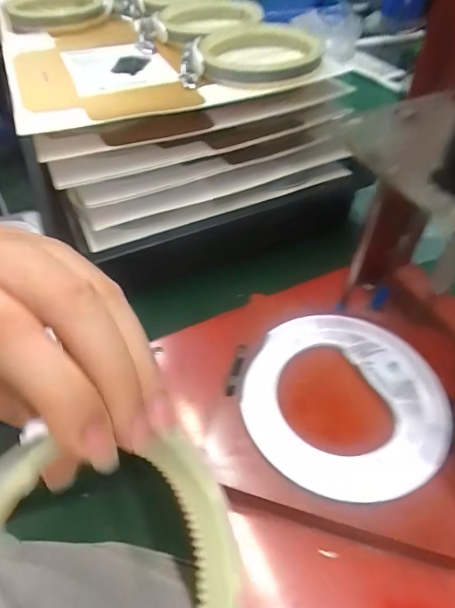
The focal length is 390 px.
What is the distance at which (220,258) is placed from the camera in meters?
0.46

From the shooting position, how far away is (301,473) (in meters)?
0.24

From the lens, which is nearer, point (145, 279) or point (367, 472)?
point (367, 472)

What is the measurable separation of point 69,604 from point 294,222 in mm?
438

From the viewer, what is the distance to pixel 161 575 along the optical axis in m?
0.41

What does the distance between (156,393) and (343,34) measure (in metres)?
1.05

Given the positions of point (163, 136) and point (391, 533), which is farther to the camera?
point (163, 136)

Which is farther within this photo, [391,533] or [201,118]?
[201,118]

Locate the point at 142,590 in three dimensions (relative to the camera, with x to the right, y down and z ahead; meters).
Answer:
(-0.083, 0.282, 0.387)

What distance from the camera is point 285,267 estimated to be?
0.53 m

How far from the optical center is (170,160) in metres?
0.38

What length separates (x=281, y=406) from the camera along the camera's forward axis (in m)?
0.27

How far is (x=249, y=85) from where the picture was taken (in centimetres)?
36.3

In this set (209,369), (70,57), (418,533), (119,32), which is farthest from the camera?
(119,32)

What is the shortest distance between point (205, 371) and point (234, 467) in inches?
3.19

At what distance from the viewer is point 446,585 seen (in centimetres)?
22.7

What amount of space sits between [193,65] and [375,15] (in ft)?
3.27

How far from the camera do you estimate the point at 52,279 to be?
141 mm

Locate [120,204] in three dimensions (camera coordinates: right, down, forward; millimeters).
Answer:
(-102, -95, 376)

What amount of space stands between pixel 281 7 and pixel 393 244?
33.35 inches

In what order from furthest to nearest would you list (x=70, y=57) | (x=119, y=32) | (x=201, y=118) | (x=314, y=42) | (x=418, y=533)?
(x=119, y=32) > (x=70, y=57) > (x=314, y=42) > (x=201, y=118) > (x=418, y=533)

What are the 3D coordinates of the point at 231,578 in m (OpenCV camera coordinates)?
(0.002, 0.123, 0.176)

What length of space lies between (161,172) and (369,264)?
211 mm
